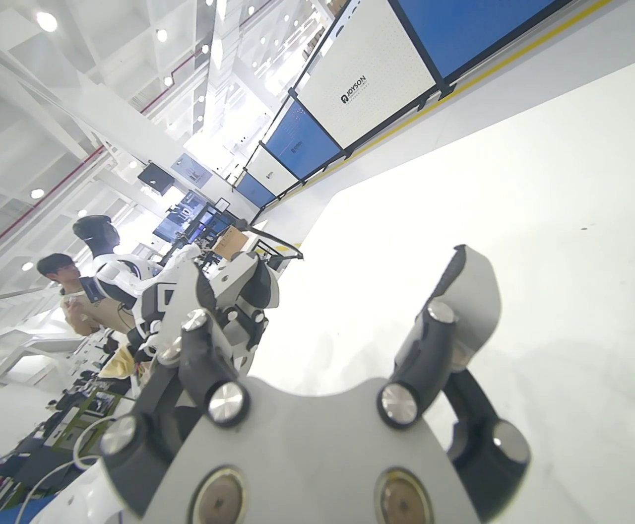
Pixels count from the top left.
The image puts pixel column 279, row 160 at a depth of 3.84 m.
From where the picture was taken, pixel column 70, row 179 is about 4.05 m away.
Pixel column 408, row 139 sits 1.98 m from the camera.
Pixel column 188, row 62 appears at a camera distance of 4.31 m.
